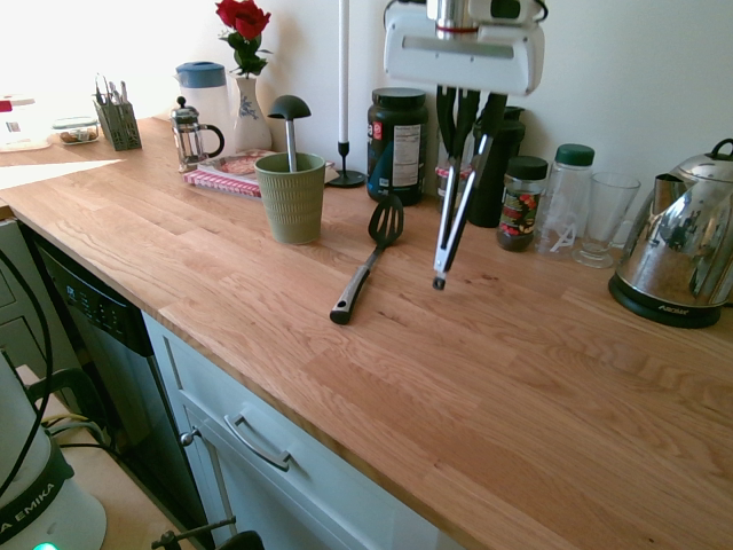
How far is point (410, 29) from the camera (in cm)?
55.6
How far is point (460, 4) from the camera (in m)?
0.488
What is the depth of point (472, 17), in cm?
49.1
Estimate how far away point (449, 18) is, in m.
0.501
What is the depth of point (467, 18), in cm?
49.4
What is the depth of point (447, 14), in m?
0.499
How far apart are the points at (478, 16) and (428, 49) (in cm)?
8.3
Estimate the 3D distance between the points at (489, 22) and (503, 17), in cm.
1.5
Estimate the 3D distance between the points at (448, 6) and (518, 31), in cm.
8.1
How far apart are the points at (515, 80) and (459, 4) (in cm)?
10.5
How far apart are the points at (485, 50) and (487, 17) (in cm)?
4.3
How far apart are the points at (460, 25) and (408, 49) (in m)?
0.090
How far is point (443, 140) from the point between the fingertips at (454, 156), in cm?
3.1
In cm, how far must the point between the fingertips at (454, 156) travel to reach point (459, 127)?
4.9
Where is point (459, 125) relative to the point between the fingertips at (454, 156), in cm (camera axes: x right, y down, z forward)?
-0.1, -3.0, -4.3
